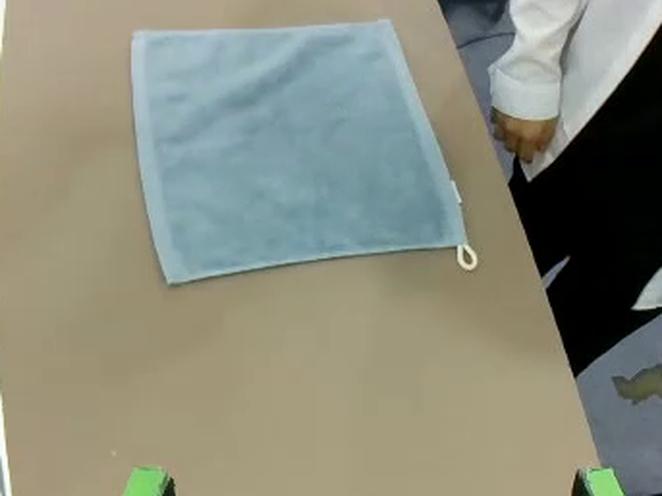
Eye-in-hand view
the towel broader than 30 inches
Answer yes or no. no
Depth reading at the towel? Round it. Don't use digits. thirty-one inches
